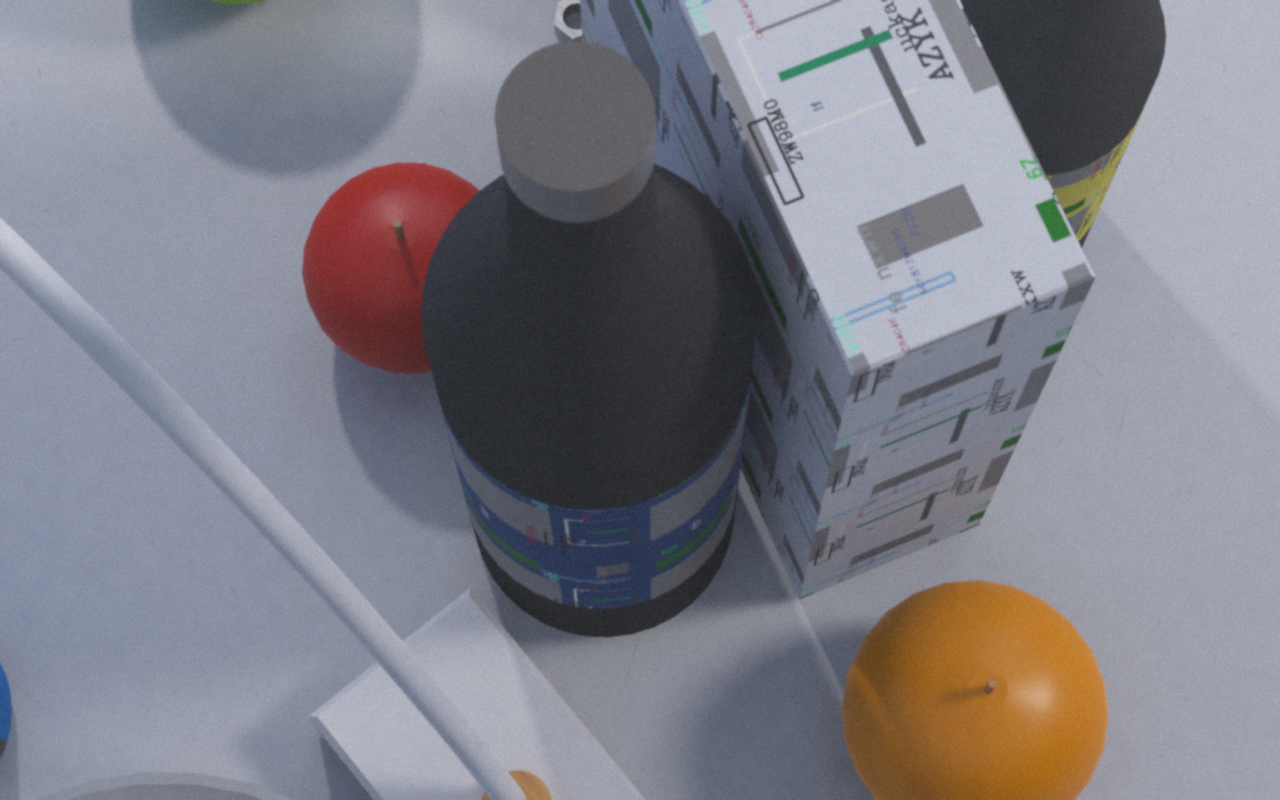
**Question:** Is the surface at [191, 624] at a shallower depth than the bottle at [592, 354]? Yes or no?
**Answer:** No.

**Question:** Is the box at [865, 256] at a shallower depth than the surface at [706, 578]? Yes or no?
**Answer:** Yes.

**Question:** Is the surface at [905, 605] at a shallower depth than the surface at [880, 203]? Yes or no?
**Answer:** No.

**Question:** How far is it from the bottle at [592, 354] over to the box at [865, 256]?
**Answer:** 6.2 centimetres.

